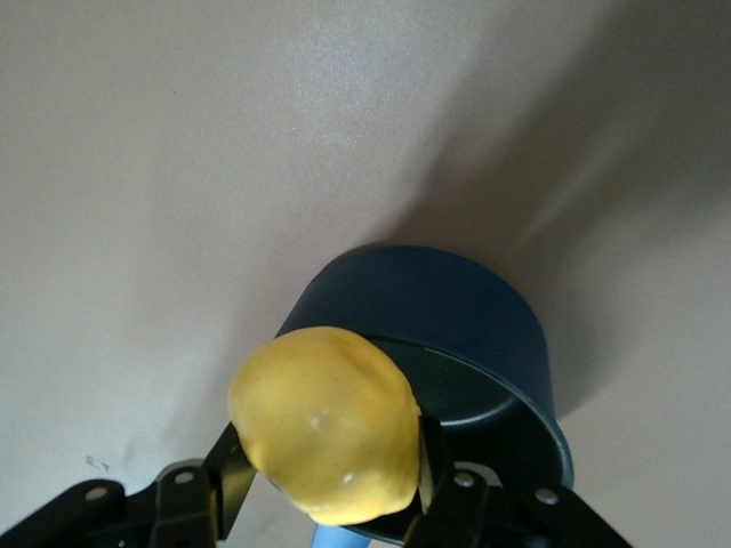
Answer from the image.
Question: How wide must the gripper open to fit around the potato in millimeters?
Answer: Around 51 millimeters, I'd say.

Question: Which is farther from the spot the photo was taken from, the pot or the potato?
Answer: the pot

